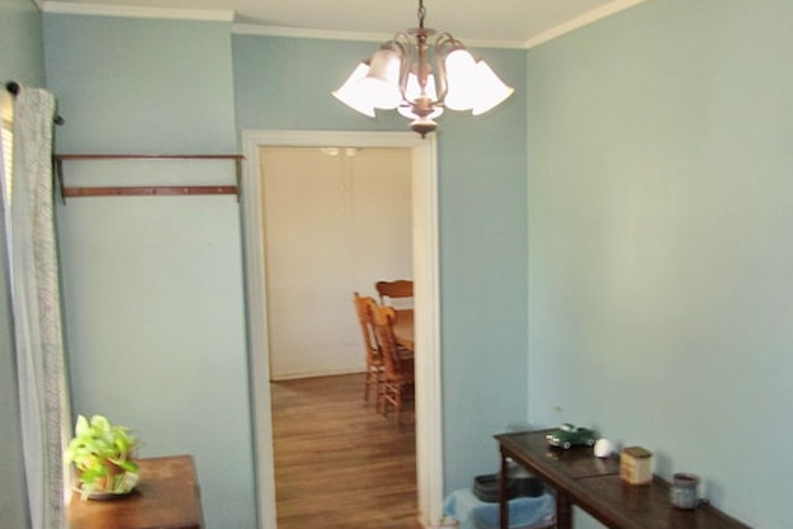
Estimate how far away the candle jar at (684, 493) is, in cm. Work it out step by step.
Edges: (684, 472), (684, 510)
Physical size ≈ 13.7 cm
Size in the image = 510 - 472 = 38 px
Focal length ≈ 740 px
Distance from the camera = focal length × physical size / size in the image = 740 × 13.7 / 38 = 266.8 cm
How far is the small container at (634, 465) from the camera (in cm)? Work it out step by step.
Edges: (636, 446), (636, 485)
Physical size ≈ 15.9 cm
Size in the image = 485 - 446 = 39 px
Distance from the camera = focal length × physical size / size in the image = 740 × 15.9 / 39 = 301.7 cm
